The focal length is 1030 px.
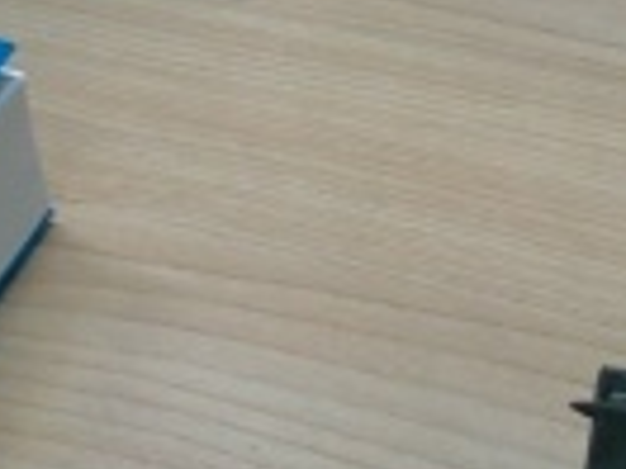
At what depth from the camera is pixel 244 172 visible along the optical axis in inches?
8.86

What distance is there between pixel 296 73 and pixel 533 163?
59 millimetres

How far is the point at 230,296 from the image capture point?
0.201m

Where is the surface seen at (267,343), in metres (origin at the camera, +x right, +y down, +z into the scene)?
(-0.009, 0.021, 0.193)

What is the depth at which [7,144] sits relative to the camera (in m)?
0.188

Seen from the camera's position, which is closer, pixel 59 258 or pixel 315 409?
pixel 315 409

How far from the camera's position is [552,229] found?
210 millimetres

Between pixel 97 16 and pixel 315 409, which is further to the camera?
pixel 97 16

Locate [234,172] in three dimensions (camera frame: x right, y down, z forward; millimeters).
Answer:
(-17, -13, 225)

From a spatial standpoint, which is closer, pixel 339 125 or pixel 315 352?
pixel 315 352

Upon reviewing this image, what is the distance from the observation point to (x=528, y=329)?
7.62 inches

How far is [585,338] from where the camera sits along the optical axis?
0.630 feet

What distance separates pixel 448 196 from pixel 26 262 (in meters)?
0.087

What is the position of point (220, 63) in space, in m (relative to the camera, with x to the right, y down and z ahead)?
(-0.023, -0.040, 0.251)

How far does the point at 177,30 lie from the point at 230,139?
0.142ft

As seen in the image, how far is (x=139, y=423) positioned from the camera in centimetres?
18.2

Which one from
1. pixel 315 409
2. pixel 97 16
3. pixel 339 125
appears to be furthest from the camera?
pixel 97 16

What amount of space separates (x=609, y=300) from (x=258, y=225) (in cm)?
6.9

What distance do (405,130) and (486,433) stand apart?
0.078 metres

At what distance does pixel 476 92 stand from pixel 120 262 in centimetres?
8.8

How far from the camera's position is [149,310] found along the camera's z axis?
20.0cm

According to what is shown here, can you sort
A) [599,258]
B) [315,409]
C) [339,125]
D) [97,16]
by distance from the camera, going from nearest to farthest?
[315,409]
[599,258]
[339,125]
[97,16]

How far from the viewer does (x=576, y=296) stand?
19.9cm
